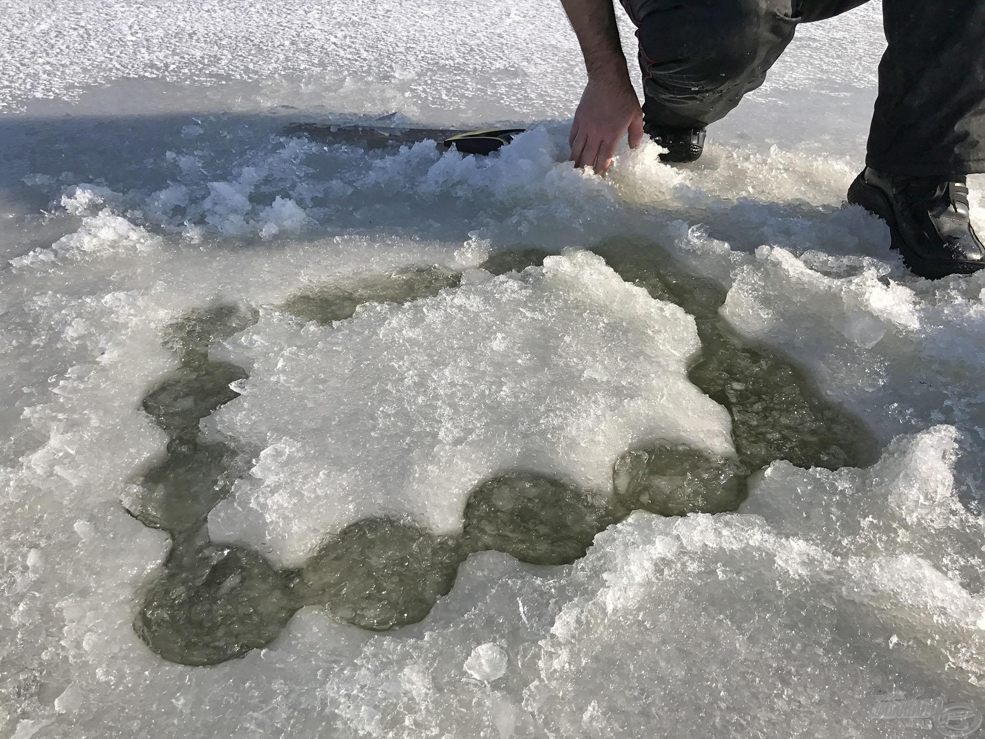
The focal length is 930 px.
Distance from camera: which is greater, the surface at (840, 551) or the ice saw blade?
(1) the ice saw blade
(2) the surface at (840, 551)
1
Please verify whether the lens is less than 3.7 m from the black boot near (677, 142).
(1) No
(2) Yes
2
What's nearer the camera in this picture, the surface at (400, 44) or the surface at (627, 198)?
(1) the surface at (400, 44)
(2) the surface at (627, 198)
2
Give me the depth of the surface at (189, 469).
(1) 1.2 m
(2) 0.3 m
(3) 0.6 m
1
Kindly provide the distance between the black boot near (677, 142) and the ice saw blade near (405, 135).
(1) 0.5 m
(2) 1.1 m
1
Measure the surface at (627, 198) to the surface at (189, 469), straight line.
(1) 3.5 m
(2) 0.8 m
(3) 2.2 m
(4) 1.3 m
2
